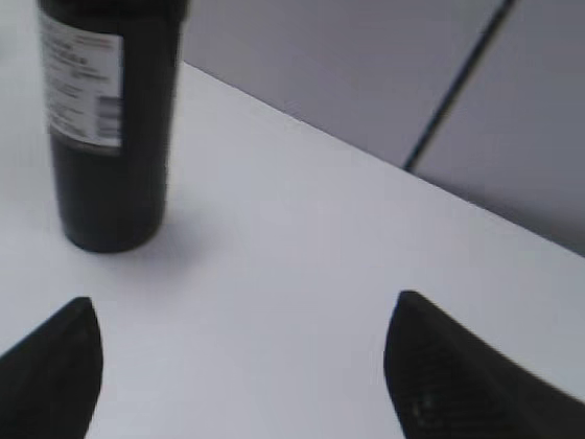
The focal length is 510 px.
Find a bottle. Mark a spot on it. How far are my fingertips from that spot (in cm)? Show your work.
Where the fingertips would meet: at (248, 339), depth ≈ 12.1 cm
Bottle: at (110, 51), depth ≈ 18.8 cm
Ahead = object depth - fingertip depth = 18.8 - 12.1 = 6.7 cm
Right of the fingertips ≈ -5.1 cm
Down from the fingertips ≈ -9.1 cm
Straight-line distance = √(ahead² + right² + down²) = √(6.7² + (-5.1)² + (-9.1)²) = 12.4 cm
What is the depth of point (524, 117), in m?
0.326
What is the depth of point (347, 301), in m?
0.285
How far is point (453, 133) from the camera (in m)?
0.354
